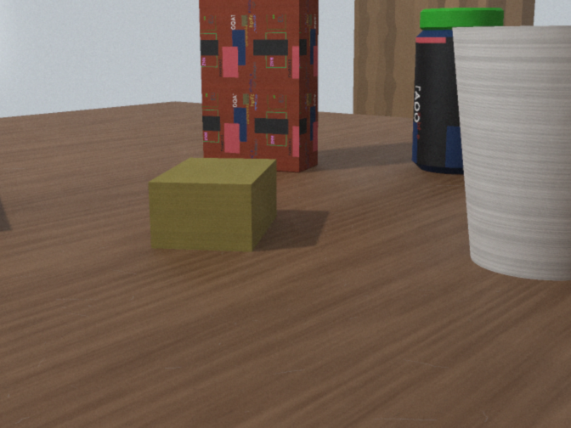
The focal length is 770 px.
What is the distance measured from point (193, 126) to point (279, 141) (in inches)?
12.74

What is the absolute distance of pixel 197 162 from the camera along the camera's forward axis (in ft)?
1.39

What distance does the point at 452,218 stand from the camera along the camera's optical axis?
43.2cm

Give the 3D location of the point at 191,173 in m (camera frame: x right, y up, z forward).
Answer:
(-0.048, 0.021, 0.389)

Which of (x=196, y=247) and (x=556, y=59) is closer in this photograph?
(x=556, y=59)

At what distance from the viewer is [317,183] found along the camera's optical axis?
535 mm

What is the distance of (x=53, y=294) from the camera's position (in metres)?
0.31

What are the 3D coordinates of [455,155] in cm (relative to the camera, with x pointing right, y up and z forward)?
(12.3, 4.2, 55.8)

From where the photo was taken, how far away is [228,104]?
58.9 cm

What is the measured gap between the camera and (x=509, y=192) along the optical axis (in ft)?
1.05

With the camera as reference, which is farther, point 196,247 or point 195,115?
point 195,115

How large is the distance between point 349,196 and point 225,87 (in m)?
0.15

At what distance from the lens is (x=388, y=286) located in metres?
0.32

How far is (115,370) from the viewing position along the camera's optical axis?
23.8 cm

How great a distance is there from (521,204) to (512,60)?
0.06 m

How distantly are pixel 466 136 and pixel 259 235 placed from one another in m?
0.11
